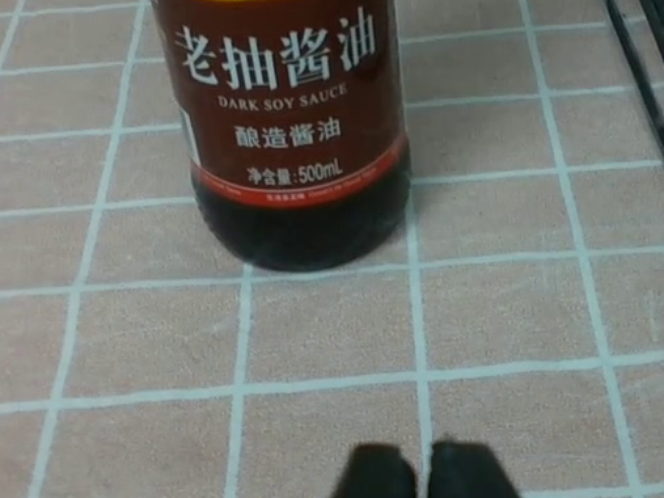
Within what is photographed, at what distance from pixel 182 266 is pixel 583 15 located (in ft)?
0.597

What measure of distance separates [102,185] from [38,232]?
0.086 ft

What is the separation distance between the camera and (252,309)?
333 mm

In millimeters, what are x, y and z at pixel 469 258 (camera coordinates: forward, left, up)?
(340, -40, -3)

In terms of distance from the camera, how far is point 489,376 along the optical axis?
0.306 metres

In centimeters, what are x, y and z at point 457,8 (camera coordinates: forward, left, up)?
(43.9, -4.7, 9.0)

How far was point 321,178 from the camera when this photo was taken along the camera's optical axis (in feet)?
1.025

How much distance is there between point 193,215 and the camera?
1.196ft

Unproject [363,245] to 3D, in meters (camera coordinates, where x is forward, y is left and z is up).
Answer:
(0.339, -0.009, 0.001)

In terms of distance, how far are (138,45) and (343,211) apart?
0.152 metres

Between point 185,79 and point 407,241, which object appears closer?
point 185,79

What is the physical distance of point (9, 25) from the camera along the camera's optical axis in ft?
1.504

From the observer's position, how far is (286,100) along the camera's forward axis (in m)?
0.293

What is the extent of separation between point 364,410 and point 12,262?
0.122m

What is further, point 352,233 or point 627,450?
point 352,233

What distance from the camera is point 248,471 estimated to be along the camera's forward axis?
0.291m

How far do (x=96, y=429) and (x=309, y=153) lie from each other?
8.9 centimetres

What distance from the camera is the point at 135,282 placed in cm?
34.5

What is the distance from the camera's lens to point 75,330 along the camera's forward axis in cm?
33.3

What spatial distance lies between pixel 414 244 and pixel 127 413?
96mm
